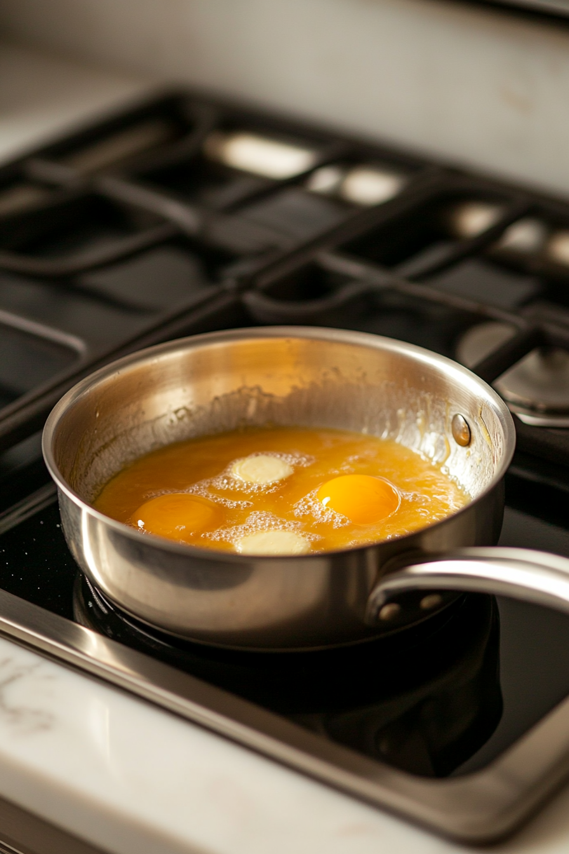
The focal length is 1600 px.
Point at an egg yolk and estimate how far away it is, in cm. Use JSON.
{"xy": [176, 516], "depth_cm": 59.2}
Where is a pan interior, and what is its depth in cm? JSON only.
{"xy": [278, 399], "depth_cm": 66.2}
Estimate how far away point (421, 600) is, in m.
0.530
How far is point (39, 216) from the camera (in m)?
0.845
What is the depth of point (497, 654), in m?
0.549
